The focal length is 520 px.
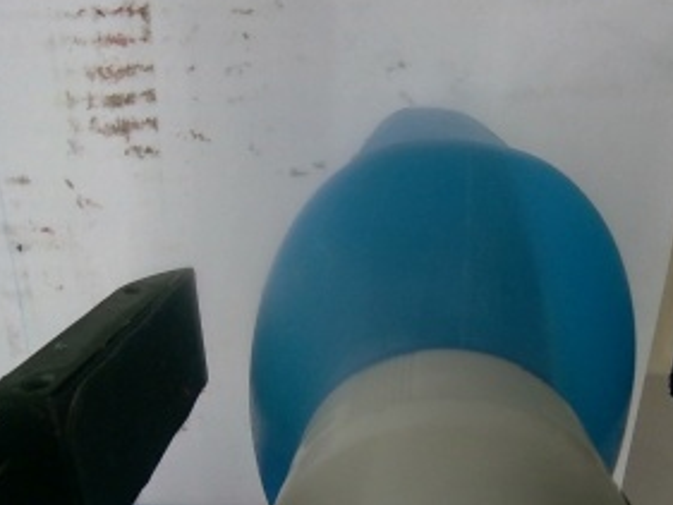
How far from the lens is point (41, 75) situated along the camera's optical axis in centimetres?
23.4

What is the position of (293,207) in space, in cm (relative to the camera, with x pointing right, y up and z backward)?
(-1.9, 2.0, -23.6)

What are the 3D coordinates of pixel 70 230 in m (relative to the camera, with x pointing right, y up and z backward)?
(-0.121, 0.010, -0.250)

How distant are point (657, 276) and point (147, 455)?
0.757 feet

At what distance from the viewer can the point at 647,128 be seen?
212mm

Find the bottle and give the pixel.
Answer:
(439, 266)

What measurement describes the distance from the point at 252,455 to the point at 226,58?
191 millimetres

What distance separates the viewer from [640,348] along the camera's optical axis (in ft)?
0.77

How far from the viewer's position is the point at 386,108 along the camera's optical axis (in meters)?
0.22

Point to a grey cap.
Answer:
[451, 446]

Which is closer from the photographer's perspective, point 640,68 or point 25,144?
point 640,68

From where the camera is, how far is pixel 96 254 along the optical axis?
25.1 cm

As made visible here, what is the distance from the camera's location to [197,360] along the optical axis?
0.10m

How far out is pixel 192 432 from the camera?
0.27 m

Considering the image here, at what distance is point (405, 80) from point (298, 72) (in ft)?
0.15

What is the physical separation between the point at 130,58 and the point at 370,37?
102 millimetres

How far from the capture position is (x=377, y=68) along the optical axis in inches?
8.60

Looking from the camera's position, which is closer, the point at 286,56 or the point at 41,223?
the point at 286,56
